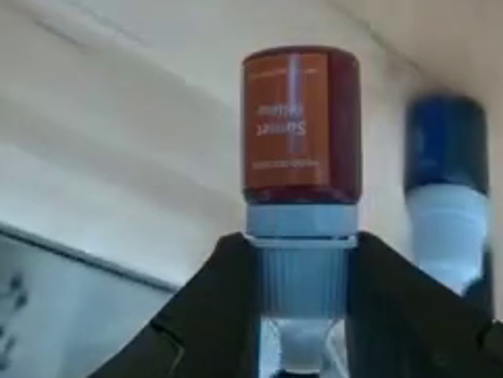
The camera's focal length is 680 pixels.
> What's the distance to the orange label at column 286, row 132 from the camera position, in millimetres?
roughly 98 millimetres
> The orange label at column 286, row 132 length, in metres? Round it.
roughly 0.02 metres
